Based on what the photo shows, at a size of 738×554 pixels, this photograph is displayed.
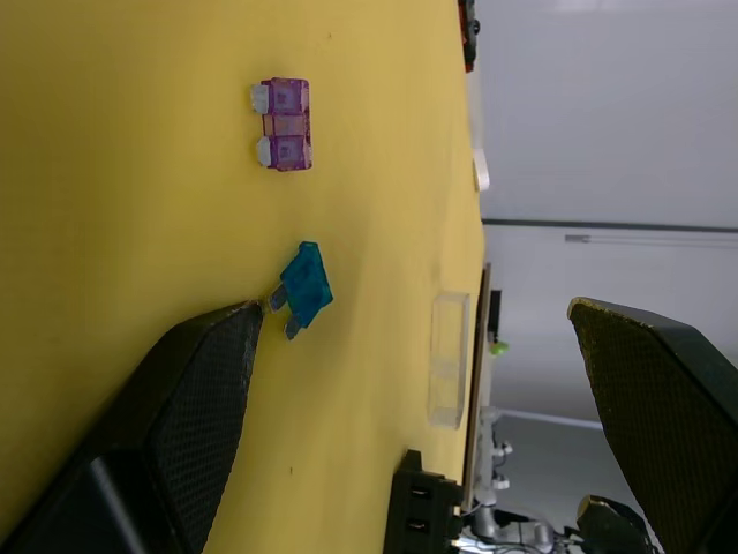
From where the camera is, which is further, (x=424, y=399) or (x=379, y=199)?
(x=424, y=399)

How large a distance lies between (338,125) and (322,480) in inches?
4.29

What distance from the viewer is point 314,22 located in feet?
0.394

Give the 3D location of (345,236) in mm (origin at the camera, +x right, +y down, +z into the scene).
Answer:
(-8, -13, 148)

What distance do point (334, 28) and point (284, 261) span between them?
0.074 meters

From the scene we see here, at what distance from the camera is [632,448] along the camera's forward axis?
7.4cm

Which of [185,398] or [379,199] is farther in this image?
[379,199]

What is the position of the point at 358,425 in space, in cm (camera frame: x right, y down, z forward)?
(-0.4, 5.6, 17.0)

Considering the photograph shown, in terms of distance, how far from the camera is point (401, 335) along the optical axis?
233mm

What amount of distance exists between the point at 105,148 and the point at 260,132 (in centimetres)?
4.1

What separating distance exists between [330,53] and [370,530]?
7.35 inches

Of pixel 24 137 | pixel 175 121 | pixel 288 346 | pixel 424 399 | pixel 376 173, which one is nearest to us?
pixel 24 137

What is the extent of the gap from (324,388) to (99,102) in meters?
0.098

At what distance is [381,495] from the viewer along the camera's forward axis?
0.688 ft

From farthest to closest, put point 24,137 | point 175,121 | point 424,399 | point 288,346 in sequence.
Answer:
point 424,399
point 288,346
point 175,121
point 24,137

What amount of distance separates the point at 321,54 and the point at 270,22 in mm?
27

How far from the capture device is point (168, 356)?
0.066m

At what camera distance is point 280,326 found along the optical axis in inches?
4.35

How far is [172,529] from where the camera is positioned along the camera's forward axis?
0.201 feet

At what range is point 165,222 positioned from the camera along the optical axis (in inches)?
2.88

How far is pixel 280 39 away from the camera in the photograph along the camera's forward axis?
0.344 feet

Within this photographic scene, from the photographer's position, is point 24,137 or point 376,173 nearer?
point 24,137

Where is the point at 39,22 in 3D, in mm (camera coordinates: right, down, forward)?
(-39, -30, 53)
